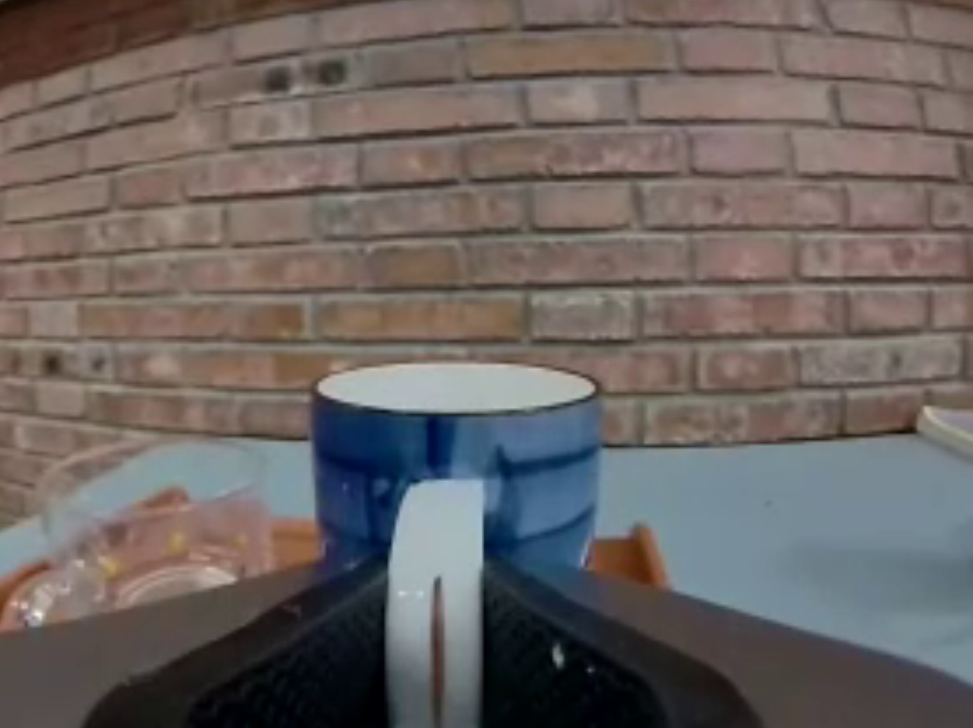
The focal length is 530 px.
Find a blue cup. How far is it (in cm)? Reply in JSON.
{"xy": [509, 425], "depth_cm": 11.9}
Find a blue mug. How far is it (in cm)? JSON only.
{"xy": [439, 463], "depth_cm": 11.7}
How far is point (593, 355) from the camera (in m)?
0.548
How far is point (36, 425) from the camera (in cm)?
68.8
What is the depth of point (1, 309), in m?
0.694
